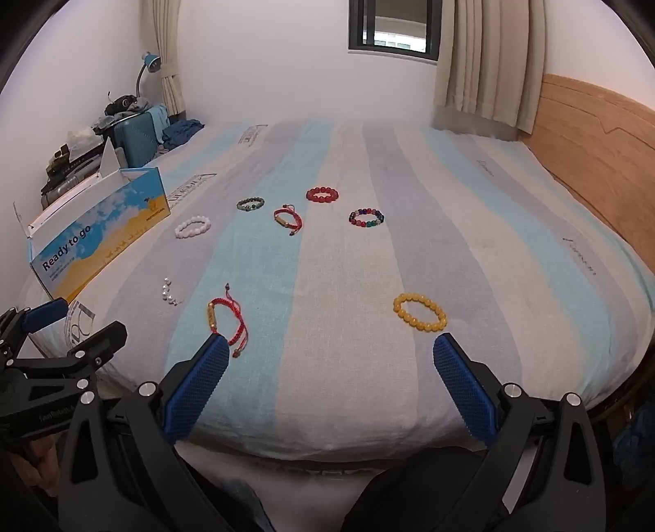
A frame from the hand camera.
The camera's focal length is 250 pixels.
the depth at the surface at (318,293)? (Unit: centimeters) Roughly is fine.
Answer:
33 centimeters
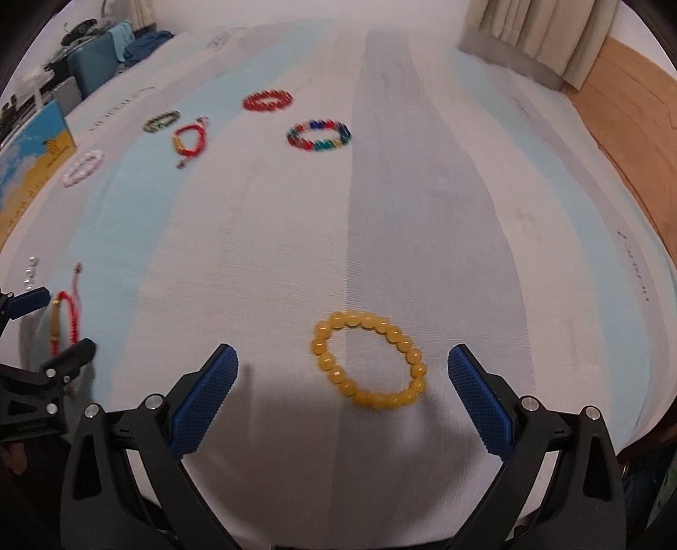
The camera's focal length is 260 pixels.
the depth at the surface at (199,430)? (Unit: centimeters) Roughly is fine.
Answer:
7 centimeters
